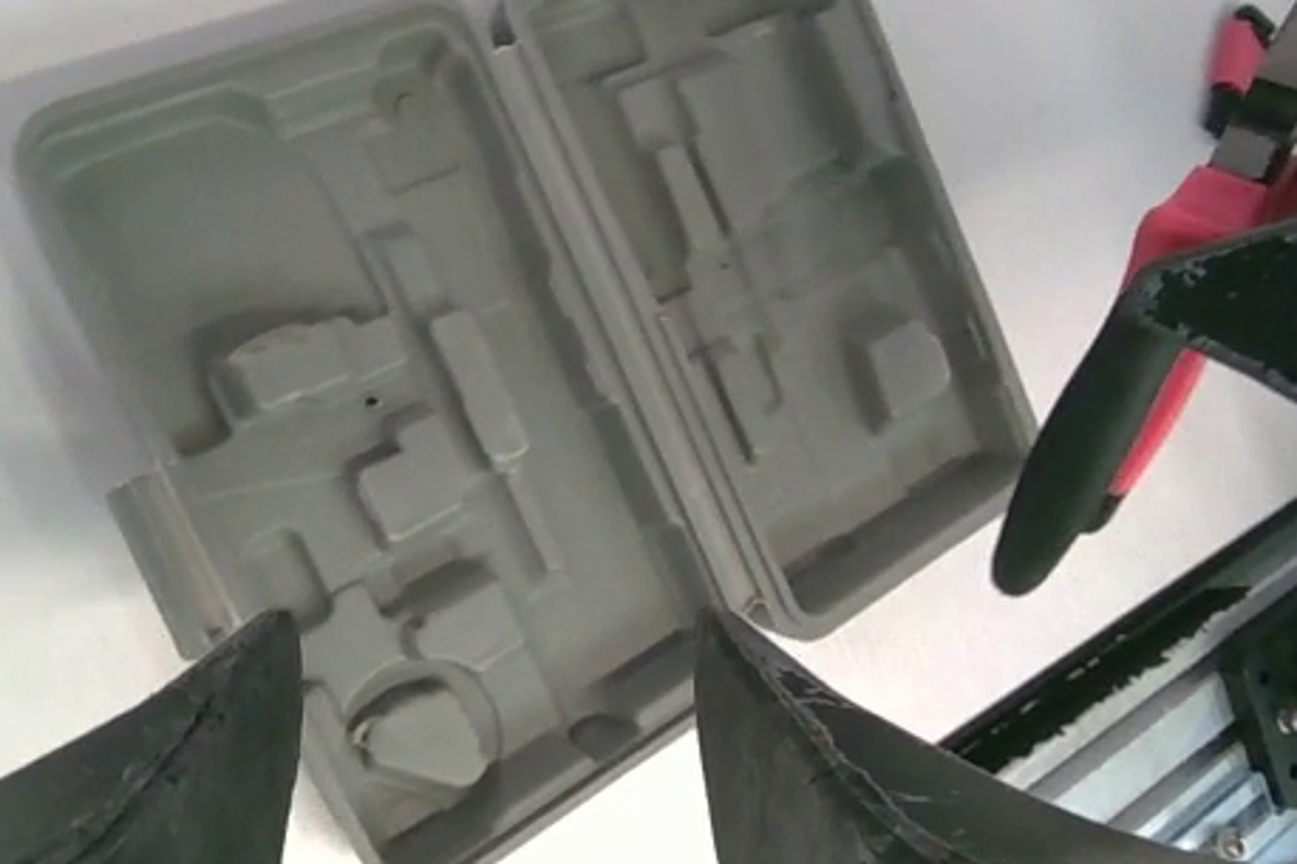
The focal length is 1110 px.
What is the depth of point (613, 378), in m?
0.294
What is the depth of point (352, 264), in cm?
28.1
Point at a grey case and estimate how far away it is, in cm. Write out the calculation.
Location: (556, 341)
Edge pixels: (391, 7), (681, 730)
Span in the image = sqrt((681 - 391)^2 + (730 - 7)^2) = 779 px
Real span ≈ 20.0 cm
Depth = focal length * real span / span in the image = 1110 * 20.0 / 779 = 28.5 cm
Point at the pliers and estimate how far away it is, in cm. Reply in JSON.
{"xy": [1111, 420], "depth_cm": 23.1}
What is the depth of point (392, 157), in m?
0.286
